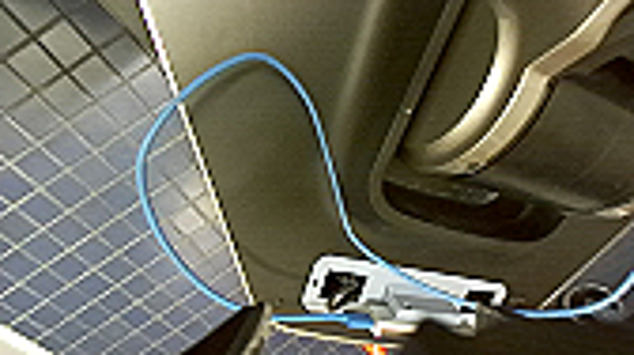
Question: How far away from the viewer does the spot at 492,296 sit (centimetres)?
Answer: 35.2cm.

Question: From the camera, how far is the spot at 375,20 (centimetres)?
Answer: 22.7cm.

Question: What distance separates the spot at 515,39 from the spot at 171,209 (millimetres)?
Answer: 564mm.

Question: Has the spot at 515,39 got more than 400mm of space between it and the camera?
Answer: No.

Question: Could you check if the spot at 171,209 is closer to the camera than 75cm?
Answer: Yes.

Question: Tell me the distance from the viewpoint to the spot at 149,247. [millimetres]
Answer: 620mm.

